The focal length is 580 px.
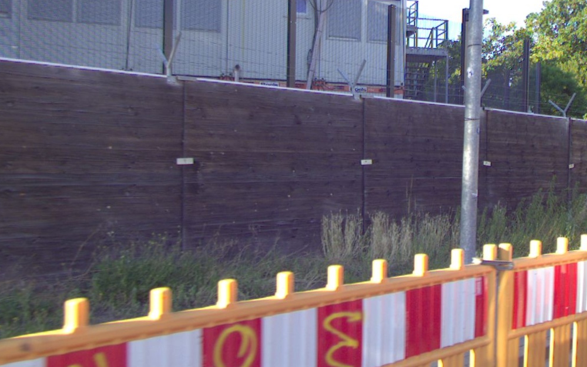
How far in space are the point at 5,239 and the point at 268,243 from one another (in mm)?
2636

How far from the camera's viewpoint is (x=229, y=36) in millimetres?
15336

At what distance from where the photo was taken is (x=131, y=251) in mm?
5936

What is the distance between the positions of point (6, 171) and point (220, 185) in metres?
2.01

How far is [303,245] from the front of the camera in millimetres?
7095

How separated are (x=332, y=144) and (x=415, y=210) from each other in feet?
5.32

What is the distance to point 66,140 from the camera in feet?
18.5

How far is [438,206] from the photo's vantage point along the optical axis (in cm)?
832

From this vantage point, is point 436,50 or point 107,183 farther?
point 436,50

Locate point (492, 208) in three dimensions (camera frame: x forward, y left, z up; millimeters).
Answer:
(8971, -3151, -389)

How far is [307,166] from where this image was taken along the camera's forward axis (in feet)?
23.3

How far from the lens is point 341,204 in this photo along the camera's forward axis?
7.39 meters

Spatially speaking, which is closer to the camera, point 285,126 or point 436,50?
point 285,126

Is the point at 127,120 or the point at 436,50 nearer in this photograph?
the point at 127,120

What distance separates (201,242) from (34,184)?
1645 millimetres

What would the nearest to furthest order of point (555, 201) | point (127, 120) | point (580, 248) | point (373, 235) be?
point (127, 120)
point (373, 235)
point (580, 248)
point (555, 201)

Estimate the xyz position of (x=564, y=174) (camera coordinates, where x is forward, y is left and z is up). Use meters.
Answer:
(10.16, -4.94, 0.15)

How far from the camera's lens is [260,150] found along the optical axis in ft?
22.1

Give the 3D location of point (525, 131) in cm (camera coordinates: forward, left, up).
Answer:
(947, -391, 83)

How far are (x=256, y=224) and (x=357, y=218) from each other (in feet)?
4.60

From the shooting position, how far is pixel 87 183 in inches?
226

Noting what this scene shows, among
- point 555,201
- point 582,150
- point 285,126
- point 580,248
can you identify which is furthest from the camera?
point 582,150

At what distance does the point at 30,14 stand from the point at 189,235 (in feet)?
35.8
